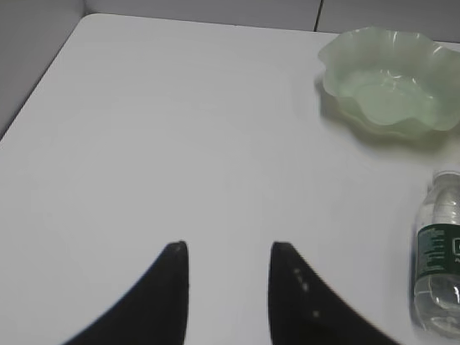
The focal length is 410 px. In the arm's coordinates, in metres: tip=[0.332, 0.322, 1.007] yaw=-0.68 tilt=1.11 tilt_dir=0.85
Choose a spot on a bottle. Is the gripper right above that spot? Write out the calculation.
Bottle: pixel (452, 265)
Where the gripper would land: below the image
Gap right in the image ≈ 0.194 m
Gap up in the image ≈ 0.105 m
Image right, in the arm's axes = (cos(yaw), sin(yaw)) = (cos(-0.68), sin(-0.68)) = (0.778, -0.629)
Image up, in the arm's axes = (-sin(yaw), cos(yaw)) = (0.629, 0.778)
Move = gap right · image right + gap up · image up = 0.194 · (0.778, -0.629) + 0.105 · (0.629, 0.778) = (0.217, -0.040) m
Goal = tip + move = (0.332, 0.322) + (0.217, -0.040) = (0.549, 0.282) m
Distance to move = √(0.217² + (-0.040)²) = 0.221 m
Lined up (within 0.02 m)? 0.221 ≥ 0.02, so no
